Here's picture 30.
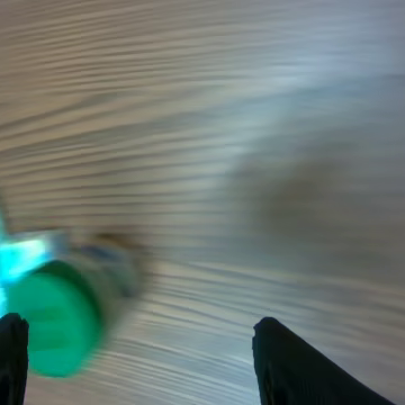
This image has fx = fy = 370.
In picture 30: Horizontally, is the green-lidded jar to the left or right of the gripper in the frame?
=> left
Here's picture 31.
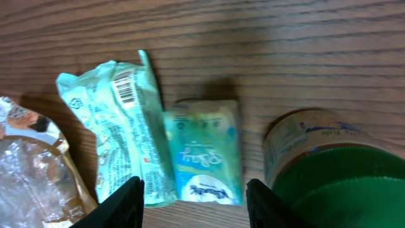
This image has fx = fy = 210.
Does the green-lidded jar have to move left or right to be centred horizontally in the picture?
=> left
